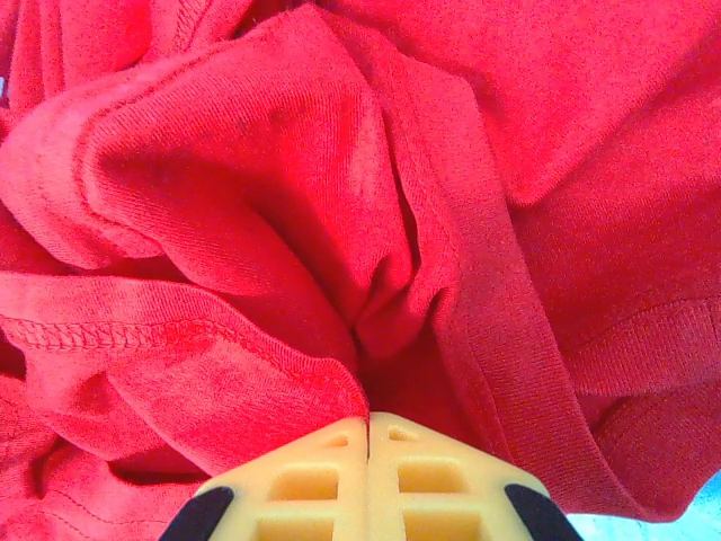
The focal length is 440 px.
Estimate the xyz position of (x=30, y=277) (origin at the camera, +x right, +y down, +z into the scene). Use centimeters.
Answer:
(-6.6, 0.1, 8.6)

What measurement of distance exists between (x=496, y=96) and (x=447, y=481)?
0.089 m

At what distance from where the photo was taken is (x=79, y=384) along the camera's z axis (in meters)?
0.099

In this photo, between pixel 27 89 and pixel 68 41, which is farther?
pixel 27 89

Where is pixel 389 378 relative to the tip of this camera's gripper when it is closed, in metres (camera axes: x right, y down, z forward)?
(0.006, -0.007, 0.025)

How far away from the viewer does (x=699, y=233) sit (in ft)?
0.349

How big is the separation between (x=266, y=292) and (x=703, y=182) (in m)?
0.105

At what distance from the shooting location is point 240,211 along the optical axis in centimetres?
9.2

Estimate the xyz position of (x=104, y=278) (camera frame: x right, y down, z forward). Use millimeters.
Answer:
(-51, 2, 87)

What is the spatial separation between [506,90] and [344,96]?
0.044 metres

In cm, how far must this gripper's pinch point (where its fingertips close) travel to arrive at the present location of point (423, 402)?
2.7

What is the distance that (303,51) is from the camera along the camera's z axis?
0.093 metres

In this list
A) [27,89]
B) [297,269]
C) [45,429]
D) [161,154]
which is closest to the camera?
[161,154]

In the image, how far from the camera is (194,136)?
0.266 ft

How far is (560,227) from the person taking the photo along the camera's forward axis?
0.113 meters

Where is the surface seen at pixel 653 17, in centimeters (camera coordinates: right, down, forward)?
(6.4, -5.5, 9.5)

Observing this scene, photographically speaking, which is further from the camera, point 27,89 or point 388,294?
point 27,89

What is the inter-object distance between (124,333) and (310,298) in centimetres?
3.8

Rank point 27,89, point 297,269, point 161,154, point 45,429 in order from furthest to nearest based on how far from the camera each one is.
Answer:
point 27,89
point 45,429
point 297,269
point 161,154

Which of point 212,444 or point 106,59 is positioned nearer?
point 212,444

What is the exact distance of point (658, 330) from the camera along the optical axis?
0.105 metres

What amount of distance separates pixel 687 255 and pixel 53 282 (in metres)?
0.144

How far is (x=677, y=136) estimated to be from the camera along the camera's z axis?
10.4cm

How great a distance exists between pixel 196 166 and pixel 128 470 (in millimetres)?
91

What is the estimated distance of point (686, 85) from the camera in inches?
3.94

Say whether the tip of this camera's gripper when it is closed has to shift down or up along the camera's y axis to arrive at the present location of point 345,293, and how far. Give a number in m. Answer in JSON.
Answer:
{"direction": "up", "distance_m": 0.030}

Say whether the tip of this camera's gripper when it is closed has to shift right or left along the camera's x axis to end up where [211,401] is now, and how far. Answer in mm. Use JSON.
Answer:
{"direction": "left", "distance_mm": 33}
